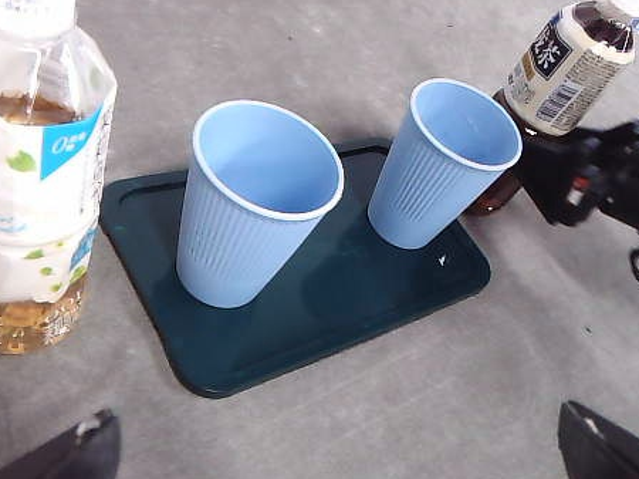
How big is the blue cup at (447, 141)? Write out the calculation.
True size: about 12.3 cm
Opposite edges: (368, 215), (492, 99)
Apparent size = sqrt((492 - 368)^2 + (215 - 99)^2) = 170 px
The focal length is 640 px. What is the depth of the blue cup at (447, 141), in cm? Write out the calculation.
Distance = focal length * true size / apparent size = 640 * 12.3 / 170 = 46.3 cm
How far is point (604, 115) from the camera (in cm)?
76.7
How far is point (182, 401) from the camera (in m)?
0.366
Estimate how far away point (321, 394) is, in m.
0.403
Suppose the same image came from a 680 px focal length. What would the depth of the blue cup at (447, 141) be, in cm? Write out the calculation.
Distance = focal length * true size / apparent size = 680 * 12.3 / 170 = 49.2 cm
